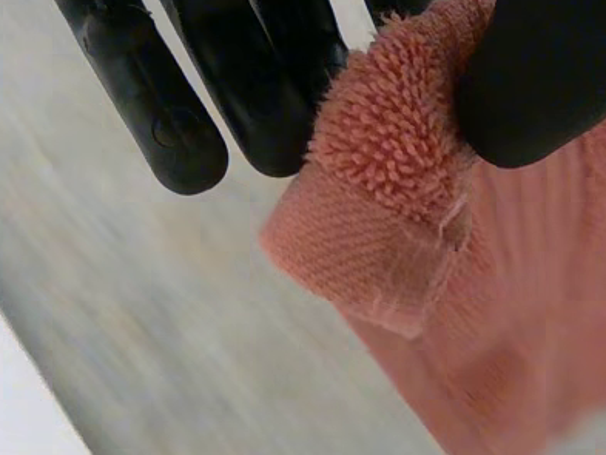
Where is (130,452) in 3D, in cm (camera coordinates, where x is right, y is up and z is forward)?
(-15.1, -19.8, 56.1)

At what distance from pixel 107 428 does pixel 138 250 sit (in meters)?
0.159

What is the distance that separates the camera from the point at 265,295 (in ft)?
1.817

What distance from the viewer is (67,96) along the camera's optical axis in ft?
1.881

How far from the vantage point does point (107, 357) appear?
22.23 inches

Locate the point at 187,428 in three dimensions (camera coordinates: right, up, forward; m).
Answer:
(-0.101, -0.176, 0.557)

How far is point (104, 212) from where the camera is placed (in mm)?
568

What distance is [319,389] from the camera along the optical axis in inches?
21.58

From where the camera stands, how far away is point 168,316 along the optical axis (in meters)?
0.561

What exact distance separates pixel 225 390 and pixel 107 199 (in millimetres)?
204

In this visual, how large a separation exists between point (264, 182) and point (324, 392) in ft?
0.639

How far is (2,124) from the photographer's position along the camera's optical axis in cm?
57.7

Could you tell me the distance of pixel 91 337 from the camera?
566 mm

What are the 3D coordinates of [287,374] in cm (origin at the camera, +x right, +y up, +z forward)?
(-1.3, -12.9, 55.1)

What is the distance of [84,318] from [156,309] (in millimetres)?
66

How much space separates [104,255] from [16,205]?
9.4 cm

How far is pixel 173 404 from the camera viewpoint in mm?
559

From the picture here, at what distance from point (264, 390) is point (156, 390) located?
0.096 meters
